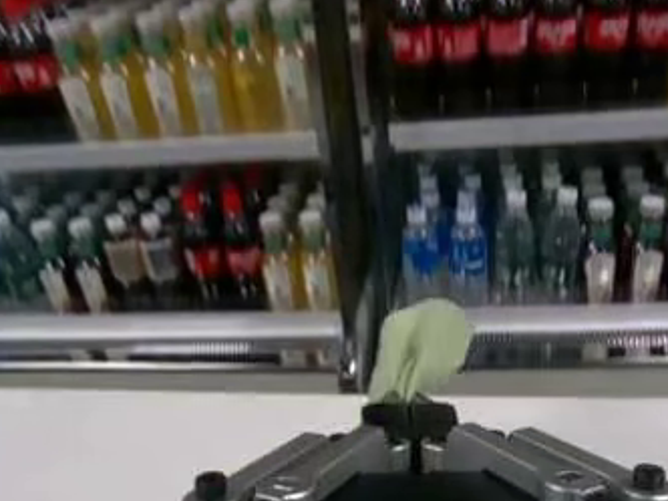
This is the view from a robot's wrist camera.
more distant: the point at column 232, row 288 or the point at column 666, row 194: point at column 232, row 288
3D dist the point at column 105, row 97 to the point at column 43, row 395 (mm): 781
camera-to-point at column 168, row 232 distance (mm): 1203
proximity winner the point at column 43, row 395 vs the point at column 105, row 97: point at column 43, row 395
depth of the point at column 256, row 274 (mm): 1202
range to the point at column 383, row 224 (mm): 1064
